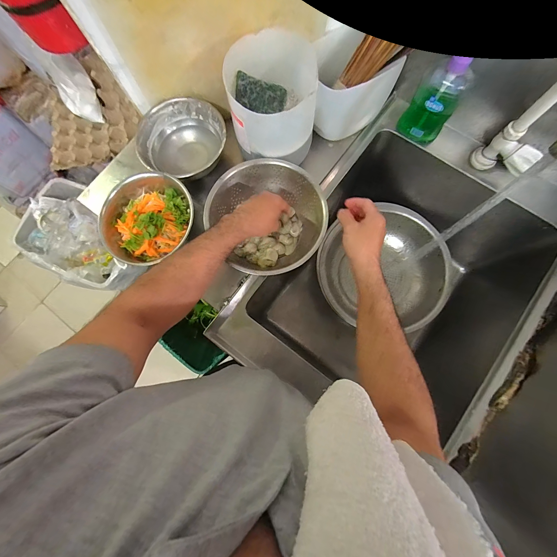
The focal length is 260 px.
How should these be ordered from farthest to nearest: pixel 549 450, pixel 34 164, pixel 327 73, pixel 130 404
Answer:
pixel 34 164, pixel 327 73, pixel 549 450, pixel 130 404

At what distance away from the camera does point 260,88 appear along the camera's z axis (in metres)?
0.46

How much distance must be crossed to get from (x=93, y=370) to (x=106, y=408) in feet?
0.13

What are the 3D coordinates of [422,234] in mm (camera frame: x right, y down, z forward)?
(396, -121, 718)

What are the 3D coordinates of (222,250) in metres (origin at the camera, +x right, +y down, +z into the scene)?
(-0.082, -0.042, 0.382)

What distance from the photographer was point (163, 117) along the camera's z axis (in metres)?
0.52

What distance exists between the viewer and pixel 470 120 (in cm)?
56.6

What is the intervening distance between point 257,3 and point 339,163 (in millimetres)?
291

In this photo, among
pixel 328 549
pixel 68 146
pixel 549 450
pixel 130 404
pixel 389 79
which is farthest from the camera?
pixel 68 146

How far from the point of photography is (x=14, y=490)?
13.3cm

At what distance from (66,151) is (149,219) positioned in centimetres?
45.6

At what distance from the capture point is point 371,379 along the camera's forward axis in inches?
13.14

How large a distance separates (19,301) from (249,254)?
1515 mm

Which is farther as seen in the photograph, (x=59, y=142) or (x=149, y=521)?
(x=59, y=142)

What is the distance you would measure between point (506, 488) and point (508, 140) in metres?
0.56

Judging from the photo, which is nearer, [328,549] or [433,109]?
[328,549]

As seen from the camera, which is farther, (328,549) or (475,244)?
(475,244)

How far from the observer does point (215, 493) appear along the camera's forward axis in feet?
0.57

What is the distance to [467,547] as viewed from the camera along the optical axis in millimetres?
168

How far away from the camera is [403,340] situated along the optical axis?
0.34m

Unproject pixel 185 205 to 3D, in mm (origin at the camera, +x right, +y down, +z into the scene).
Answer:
(-178, -140, 503)

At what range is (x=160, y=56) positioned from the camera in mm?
441

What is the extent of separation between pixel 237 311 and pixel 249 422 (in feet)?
0.88
